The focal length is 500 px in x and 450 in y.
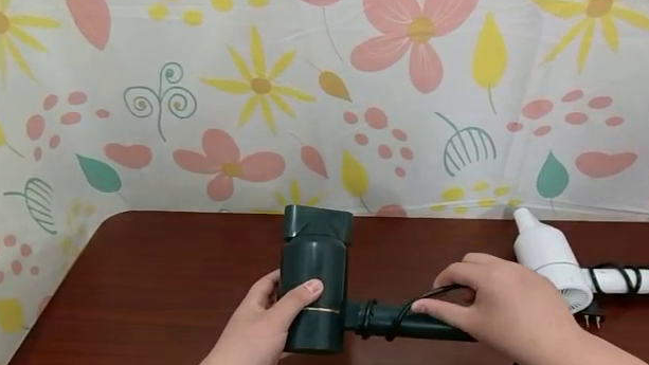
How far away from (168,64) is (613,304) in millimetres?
616

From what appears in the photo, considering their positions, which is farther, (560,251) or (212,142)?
(212,142)

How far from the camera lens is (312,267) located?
461mm

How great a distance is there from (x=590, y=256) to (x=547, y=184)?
0.156 metres

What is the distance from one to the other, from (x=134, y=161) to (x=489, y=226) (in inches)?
20.95

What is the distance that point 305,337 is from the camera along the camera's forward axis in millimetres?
429

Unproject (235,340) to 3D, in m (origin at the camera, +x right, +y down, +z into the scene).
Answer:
(-0.073, 0.143, 0.400)

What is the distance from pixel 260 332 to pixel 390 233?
46.1 centimetres

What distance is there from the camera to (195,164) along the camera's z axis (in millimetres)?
736

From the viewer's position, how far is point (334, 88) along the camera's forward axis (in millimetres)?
614

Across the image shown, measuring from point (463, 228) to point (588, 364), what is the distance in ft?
1.466

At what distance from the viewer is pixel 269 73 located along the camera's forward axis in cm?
61.3

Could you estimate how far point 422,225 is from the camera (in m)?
0.806

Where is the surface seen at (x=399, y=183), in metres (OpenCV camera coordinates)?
(0.106, 0.001, 0.714)

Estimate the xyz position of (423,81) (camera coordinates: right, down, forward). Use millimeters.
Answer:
(115, -127, 605)

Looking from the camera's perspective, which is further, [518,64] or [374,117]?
[374,117]

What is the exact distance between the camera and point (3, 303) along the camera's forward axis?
0.544m

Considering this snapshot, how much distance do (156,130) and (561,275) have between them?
1.800 feet

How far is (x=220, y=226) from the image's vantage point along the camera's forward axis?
91.8 cm

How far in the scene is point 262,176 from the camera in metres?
0.733
